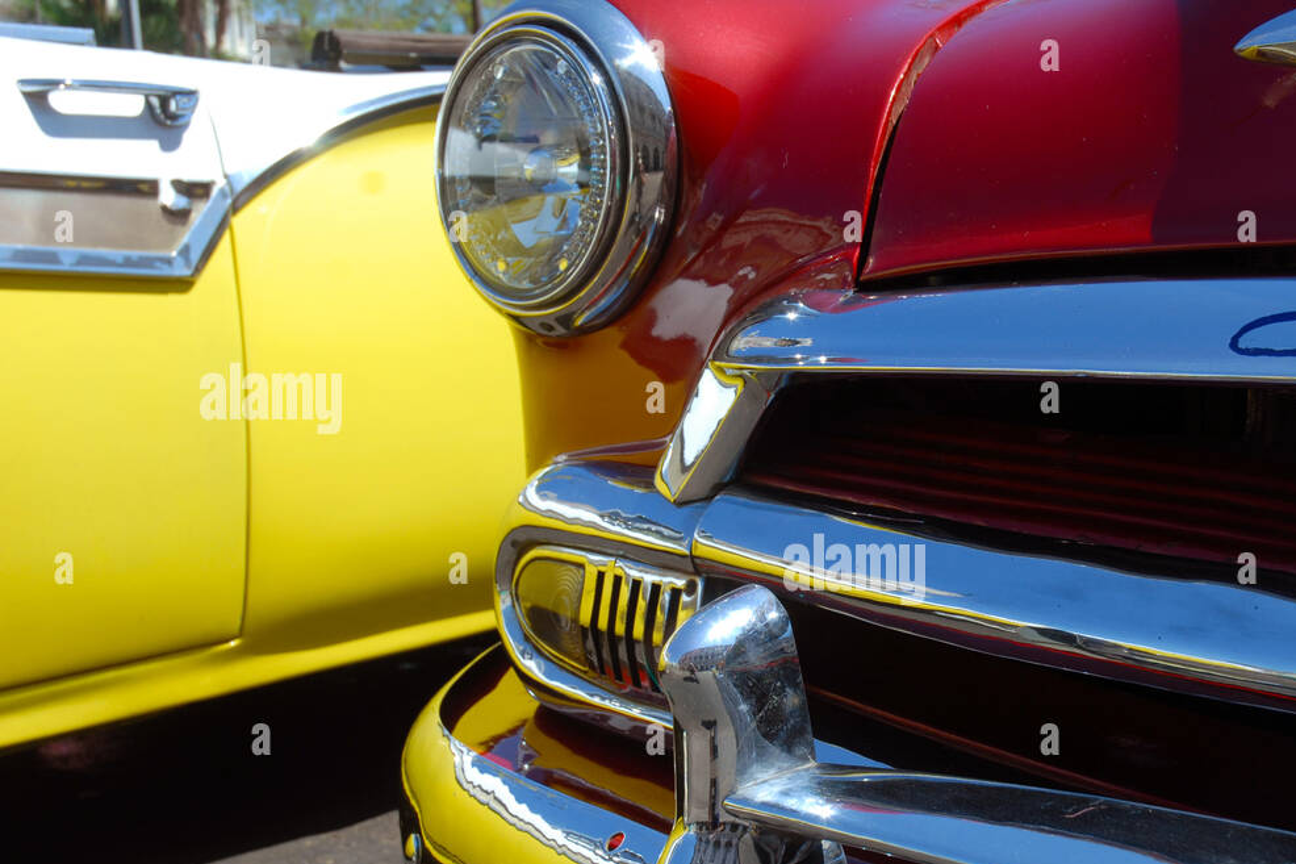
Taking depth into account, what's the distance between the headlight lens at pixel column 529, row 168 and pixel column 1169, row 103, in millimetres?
roughly 434 millimetres
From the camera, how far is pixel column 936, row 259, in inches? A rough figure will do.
Estimated at 53 inches.
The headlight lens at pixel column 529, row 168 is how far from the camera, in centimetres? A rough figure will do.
Roughly 148 centimetres.
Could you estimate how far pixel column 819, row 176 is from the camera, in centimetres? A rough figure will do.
143 centimetres from the camera.
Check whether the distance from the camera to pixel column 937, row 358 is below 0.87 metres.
no
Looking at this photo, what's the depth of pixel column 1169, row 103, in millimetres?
It's about 1264 millimetres away.
